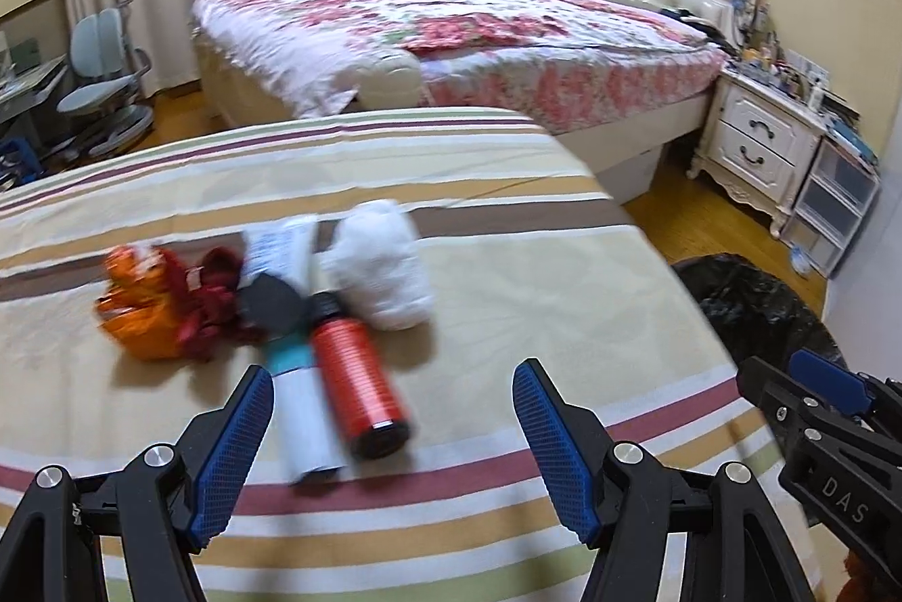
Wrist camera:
Tell me if the red can would slide into a 1.3 in opening without touching the sides. Reply YES or NO.
YES
From this vantage point, how far off is the red can in inches?
5.2 in
depth of the striped bedspread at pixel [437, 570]
Use inches.
4.2 in
